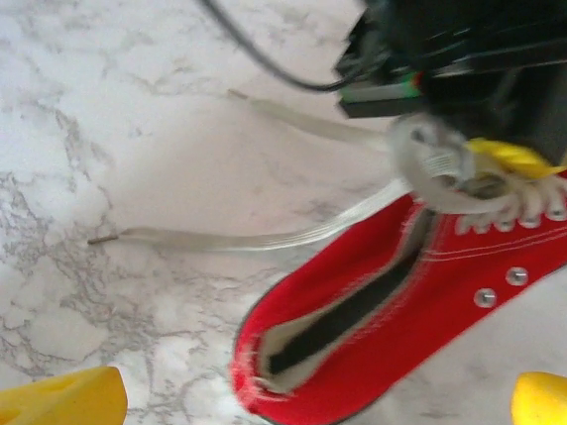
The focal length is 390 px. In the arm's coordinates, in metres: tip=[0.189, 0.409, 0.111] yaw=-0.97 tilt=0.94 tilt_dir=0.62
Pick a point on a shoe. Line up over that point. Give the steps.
Shoe: at (417, 271)
Where the gripper would land: (322, 410)
Offset right in the picture ≈ 0.036 m
Offset up in the picture ≈ 0.049 m
Picture right, in the arm's axes = (cos(yaw), sin(yaw)) = (cos(-0.97), sin(-0.97)) = (0.565, -0.825)
Picture up, in the arm's axes = (-sin(yaw), cos(yaw)) = (0.825, 0.565)
Move = offset right * picture right + offset up * picture up = 0.036 * (0.565, -0.825) + 0.049 * (0.825, 0.565) = (0.061, -0.002) m
Goal = tip + move = (0.189, 0.409) + (0.061, -0.002) = (0.250, 0.407) m
Distance to move = sqrt(0.061^2 + (-0.002)^2) = 0.061 m
Lined up to begin with (within 0.02 m)? 0.061 >= 0.02, so no
